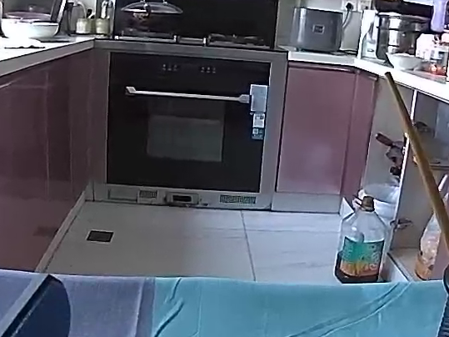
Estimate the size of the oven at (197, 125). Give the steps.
Physical size: about 81.0 cm
Opposite edges: (108, 120), (280, 130)
Size in pixels = sqrt((280 - 108)^2 + (130 - 120)^2) = 172 px
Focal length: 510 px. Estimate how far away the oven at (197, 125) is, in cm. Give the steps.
Depth = focal length * physical size / size in pixels = 510 * 81.0 / 172 = 240.2 cm
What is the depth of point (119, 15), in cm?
243.3
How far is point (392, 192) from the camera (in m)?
1.932
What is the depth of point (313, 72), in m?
2.367
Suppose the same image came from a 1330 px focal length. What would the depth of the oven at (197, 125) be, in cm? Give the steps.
Depth = focal length * physical size / size in pixels = 1330 * 81.0 / 172 = 626.3 cm
